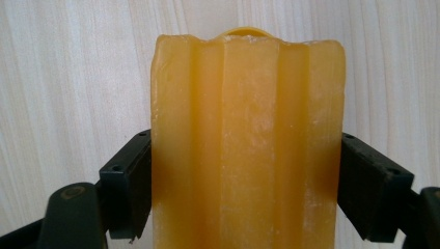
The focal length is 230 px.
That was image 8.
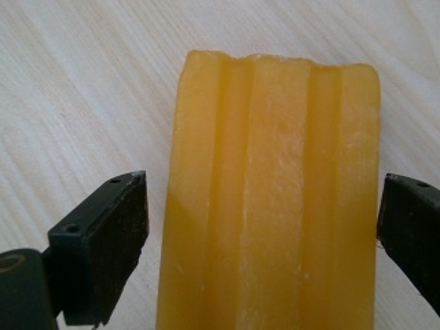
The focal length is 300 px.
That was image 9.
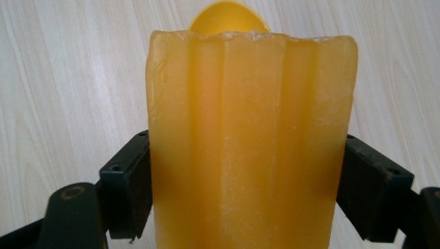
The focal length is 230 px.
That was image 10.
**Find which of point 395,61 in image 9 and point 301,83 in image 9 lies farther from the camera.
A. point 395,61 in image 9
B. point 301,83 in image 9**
A.

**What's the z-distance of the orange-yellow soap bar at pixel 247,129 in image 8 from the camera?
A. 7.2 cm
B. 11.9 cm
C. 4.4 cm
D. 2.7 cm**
A.

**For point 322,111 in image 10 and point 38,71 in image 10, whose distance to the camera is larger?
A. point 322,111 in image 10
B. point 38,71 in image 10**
B.

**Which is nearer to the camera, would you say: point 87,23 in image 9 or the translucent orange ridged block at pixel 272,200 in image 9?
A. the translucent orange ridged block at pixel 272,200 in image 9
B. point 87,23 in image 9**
A.

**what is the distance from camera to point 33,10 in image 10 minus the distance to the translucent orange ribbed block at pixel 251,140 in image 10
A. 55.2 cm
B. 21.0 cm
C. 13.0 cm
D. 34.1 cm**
C.

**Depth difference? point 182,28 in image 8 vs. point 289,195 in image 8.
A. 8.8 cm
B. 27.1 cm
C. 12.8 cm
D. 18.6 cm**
A.

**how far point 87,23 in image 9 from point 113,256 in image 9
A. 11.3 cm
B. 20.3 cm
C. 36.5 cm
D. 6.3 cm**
A.

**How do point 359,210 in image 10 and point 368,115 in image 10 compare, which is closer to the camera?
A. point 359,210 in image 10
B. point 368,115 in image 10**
A.

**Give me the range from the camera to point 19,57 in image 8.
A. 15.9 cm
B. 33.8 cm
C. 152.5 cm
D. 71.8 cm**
A.

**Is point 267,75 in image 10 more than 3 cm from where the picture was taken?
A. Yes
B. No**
A.

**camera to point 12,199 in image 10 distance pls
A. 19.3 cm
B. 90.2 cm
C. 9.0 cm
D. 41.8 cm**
A.

